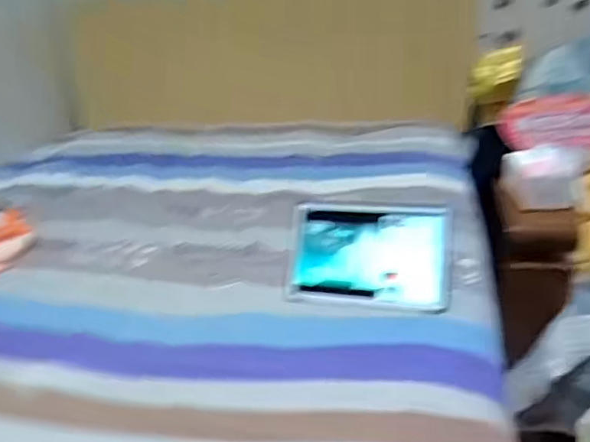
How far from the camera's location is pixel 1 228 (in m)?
1.00

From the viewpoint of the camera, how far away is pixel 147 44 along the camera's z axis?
1.12 meters

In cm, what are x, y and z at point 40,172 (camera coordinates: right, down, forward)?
(-66.7, -12.7, 142.2)

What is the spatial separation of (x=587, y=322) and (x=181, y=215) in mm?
817

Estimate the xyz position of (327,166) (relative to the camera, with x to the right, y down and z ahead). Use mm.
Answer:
(79, -135, 1344)

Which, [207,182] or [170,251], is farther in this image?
[207,182]

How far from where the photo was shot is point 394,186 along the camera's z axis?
1219 millimetres

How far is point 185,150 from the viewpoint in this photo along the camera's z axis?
1484 millimetres

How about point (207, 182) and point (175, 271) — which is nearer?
point (175, 271)

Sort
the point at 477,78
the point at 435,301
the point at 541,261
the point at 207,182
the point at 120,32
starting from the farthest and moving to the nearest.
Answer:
the point at 477,78, the point at 207,182, the point at 120,32, the point at 541,261, the point at 435,301

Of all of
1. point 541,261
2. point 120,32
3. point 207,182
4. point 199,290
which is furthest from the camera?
point 207,182

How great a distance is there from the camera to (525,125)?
1.26 meters

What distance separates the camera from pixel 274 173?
52.18 inches

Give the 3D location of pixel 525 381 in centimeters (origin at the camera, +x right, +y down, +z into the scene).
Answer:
(40.8, 28.4, 96.8)

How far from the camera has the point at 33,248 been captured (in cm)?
100.8

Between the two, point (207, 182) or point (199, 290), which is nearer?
point (199, 290)

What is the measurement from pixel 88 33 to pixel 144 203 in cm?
40.8

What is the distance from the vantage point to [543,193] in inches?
39.63

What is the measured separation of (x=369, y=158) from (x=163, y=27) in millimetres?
557

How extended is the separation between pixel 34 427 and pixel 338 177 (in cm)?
84.6

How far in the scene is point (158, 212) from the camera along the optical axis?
1.17 m

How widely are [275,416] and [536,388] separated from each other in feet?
1.79

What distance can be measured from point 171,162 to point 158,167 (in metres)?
0.04
